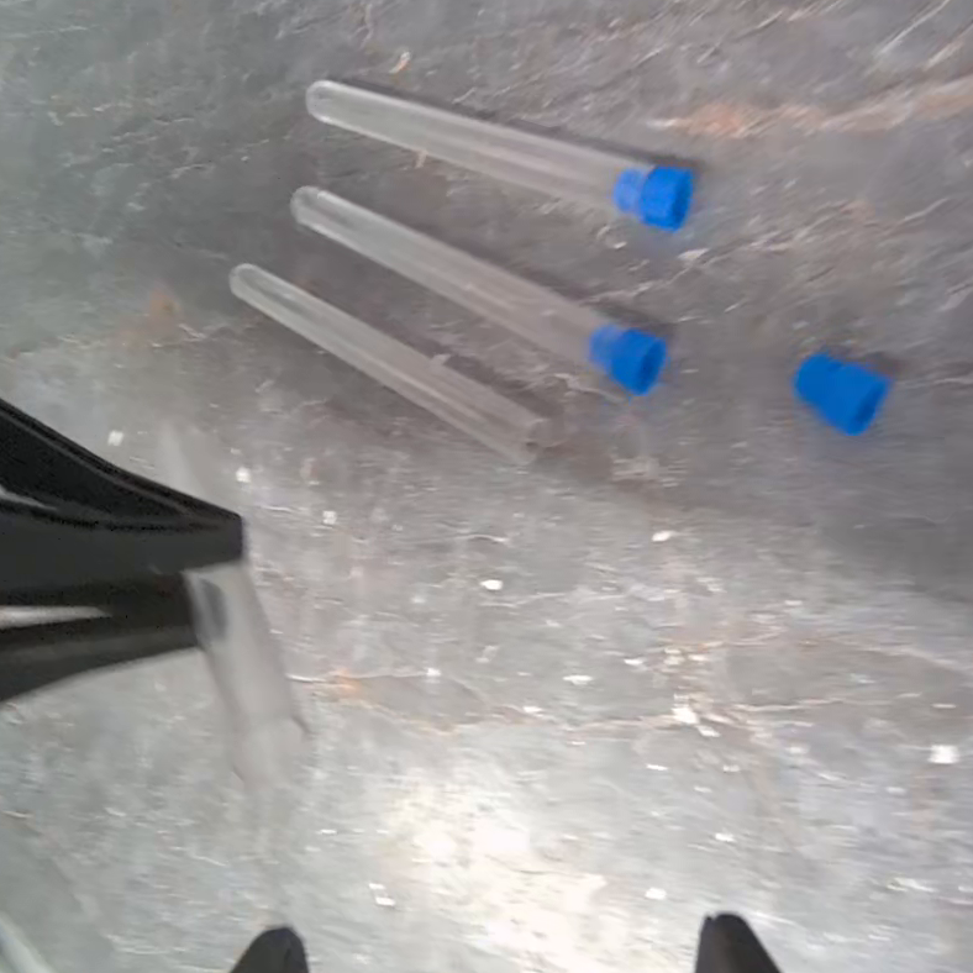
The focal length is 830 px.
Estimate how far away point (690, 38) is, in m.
0.26
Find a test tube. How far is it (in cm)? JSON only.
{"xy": [588, 177], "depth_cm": 26.8}
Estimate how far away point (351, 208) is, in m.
0.31
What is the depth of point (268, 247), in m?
0.33
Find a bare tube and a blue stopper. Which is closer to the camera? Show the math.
Bare tube: pixel (374, 351), depth ≈ 30.0 cm
Blue stopper: pixel (835, 387), depth ≈ 21.9 cm
Comparison: 21.9 < 30.0
Answer: blue stopper
